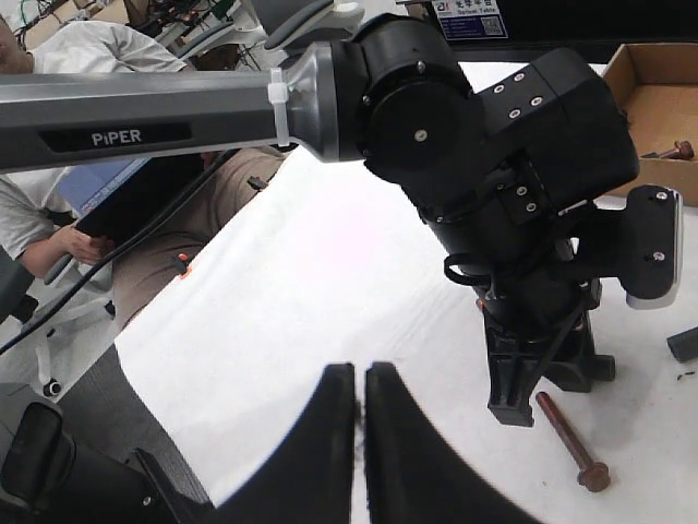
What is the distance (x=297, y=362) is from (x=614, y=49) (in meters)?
0.507

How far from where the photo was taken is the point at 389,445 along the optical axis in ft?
0.261

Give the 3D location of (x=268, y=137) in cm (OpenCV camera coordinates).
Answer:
(-4.0, -4.7, 24.7)

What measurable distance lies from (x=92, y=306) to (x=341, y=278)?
2.129 metres

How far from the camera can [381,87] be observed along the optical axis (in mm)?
231

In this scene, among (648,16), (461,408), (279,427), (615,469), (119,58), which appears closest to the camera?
(615,469)

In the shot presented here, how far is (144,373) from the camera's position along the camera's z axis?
2.160 feet

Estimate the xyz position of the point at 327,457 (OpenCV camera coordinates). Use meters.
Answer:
(-0.004, 0.031, 0.076)

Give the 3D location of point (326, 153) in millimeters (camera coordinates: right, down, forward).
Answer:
(-13, -39, 245)

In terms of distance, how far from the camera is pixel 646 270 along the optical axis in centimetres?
25.8

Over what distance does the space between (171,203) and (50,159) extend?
0.970 meters

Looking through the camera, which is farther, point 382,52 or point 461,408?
point 461,408

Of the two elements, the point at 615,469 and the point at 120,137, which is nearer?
the point at 120,137

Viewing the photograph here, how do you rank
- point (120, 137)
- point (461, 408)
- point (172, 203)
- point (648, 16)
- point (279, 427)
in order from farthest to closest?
point (172, 203)
point (648, 16)
point (279, 427)
point (461, 408)
point (120, 137)

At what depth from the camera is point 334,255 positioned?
0.628 metres

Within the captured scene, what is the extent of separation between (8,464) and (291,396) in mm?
231

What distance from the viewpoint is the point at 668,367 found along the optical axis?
1.209ft

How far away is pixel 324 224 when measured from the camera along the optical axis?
26.72 inches

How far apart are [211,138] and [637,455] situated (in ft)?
1.055

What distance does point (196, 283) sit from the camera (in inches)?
28.94

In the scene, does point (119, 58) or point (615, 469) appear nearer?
point (615, 469)

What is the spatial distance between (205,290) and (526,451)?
0.468 m

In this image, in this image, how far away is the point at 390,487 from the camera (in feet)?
0.227
